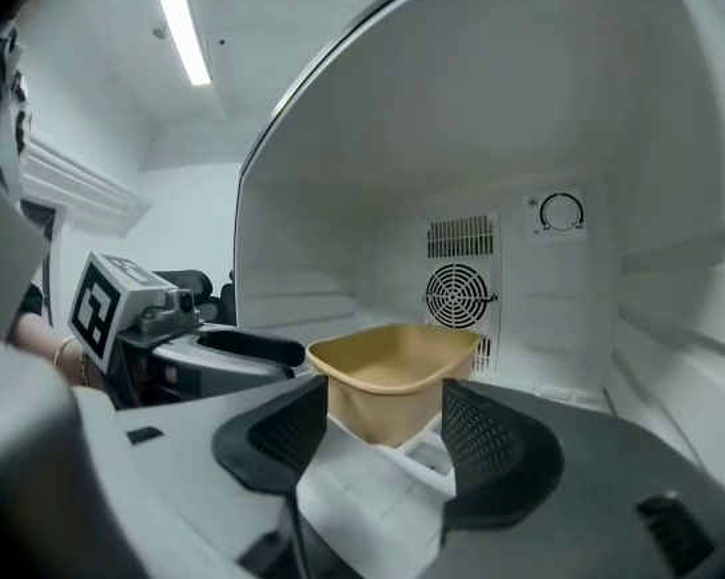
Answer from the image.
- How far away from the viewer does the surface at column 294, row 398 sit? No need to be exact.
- 7 cm
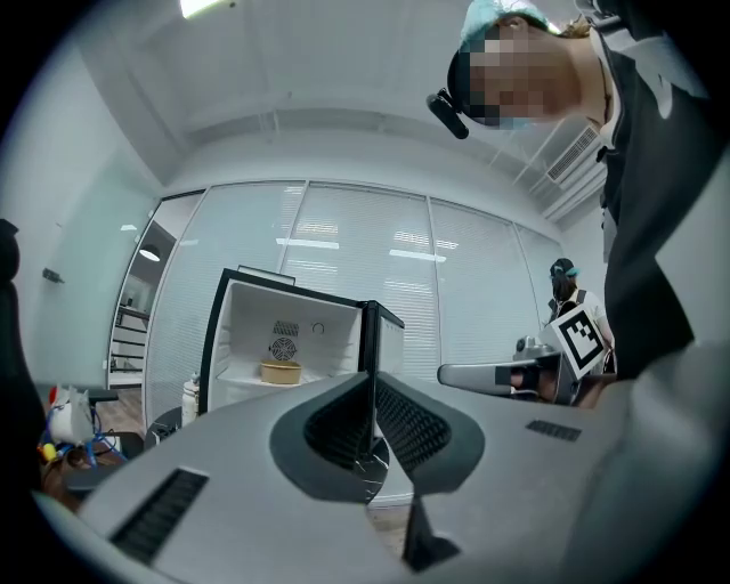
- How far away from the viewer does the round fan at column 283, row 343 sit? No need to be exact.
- 56 cm
